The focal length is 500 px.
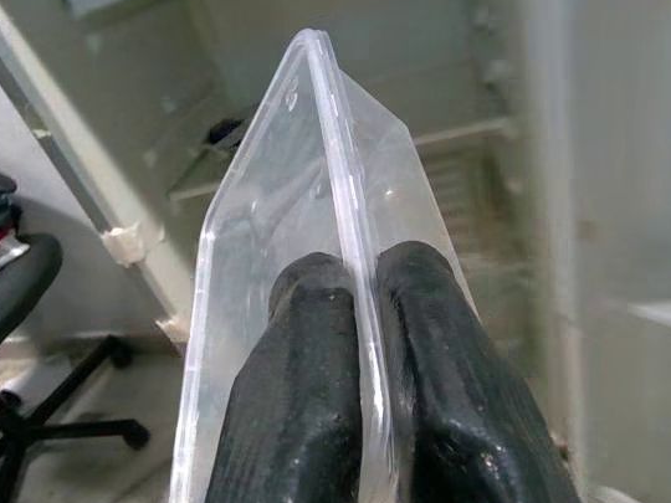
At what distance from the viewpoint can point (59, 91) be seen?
435mm

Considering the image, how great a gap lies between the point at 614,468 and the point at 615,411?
67mm

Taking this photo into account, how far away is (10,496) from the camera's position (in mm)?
1030

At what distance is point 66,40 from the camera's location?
449 mm

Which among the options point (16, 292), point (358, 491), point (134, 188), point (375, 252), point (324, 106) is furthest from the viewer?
point (16, 292)

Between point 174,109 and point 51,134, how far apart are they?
0.621 ft

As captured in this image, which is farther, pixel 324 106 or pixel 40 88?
pixel 40 88

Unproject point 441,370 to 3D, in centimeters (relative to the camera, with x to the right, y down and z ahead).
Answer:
(1.3, 1.4, 6.1)

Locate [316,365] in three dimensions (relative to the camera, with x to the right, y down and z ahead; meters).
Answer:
(-0.002, 0.014, 0.062)

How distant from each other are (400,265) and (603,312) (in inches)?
10.88

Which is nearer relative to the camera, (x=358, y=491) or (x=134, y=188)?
(x=358, y=491)

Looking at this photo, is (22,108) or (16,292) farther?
(16,292)

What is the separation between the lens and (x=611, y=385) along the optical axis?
0.340 metres

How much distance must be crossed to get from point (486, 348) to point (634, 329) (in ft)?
0.953

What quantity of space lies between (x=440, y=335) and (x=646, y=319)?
0.288 metres

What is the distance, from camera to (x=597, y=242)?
28.4 centimetres

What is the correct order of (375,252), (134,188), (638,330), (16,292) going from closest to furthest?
(375,252)
(638,330)
(134,188)
(16,292)

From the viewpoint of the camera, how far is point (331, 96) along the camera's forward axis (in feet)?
0.394

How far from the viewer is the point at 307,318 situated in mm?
69

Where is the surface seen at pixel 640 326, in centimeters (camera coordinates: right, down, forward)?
(18.2, 4.4, 30.1)

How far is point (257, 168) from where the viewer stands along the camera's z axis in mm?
178

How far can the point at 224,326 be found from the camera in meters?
0.178

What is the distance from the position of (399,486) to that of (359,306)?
0.026 meters
